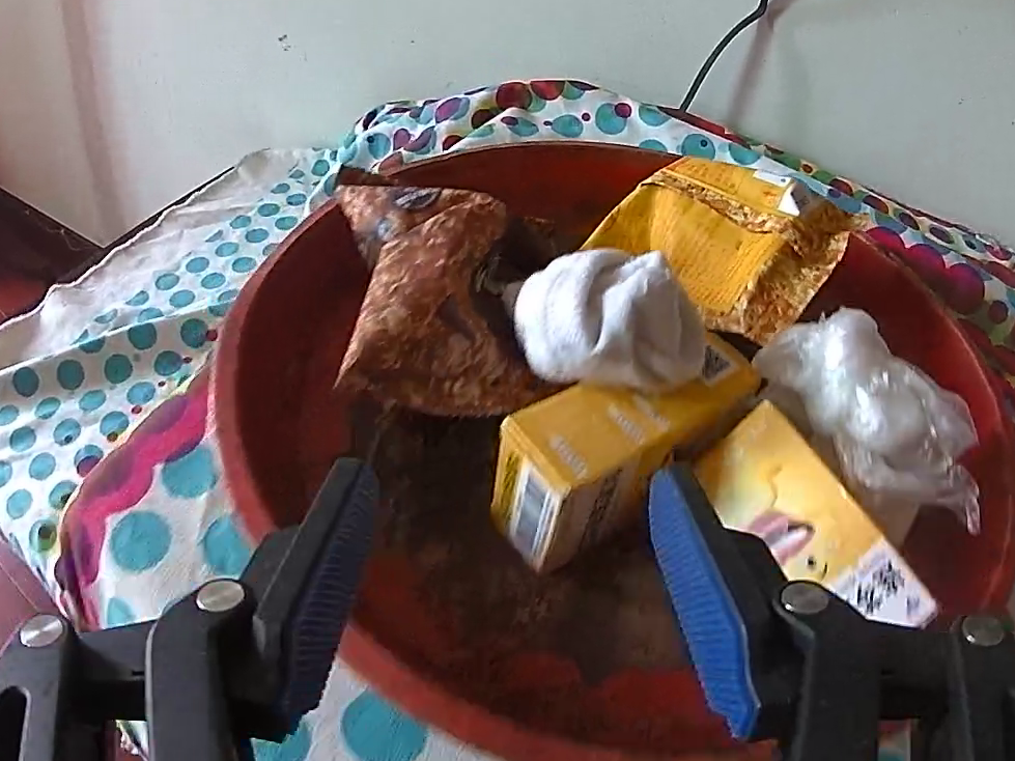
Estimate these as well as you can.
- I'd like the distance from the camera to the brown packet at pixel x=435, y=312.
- 20.6cm.
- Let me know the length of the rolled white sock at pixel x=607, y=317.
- 6.1cm.
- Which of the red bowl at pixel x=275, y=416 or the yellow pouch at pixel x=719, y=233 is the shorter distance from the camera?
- The red bowl.
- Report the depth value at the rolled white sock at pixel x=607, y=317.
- 18.1cm.
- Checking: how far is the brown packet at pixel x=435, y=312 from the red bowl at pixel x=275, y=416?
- 7.7cm.
